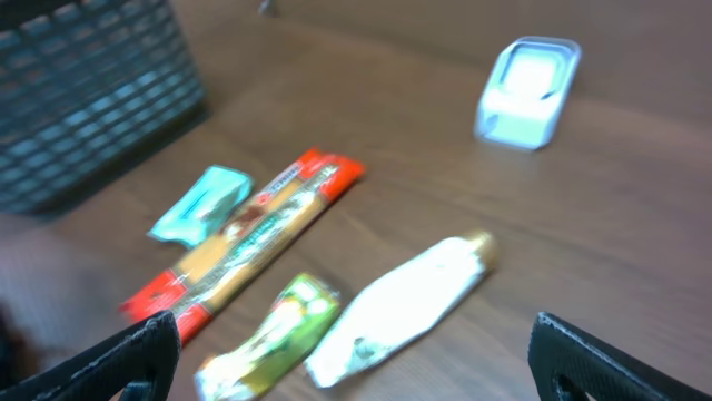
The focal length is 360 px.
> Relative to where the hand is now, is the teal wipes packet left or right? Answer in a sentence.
Horizontally, the teal wipes packet is offset from the gripper to the left.
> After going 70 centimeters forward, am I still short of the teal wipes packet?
No
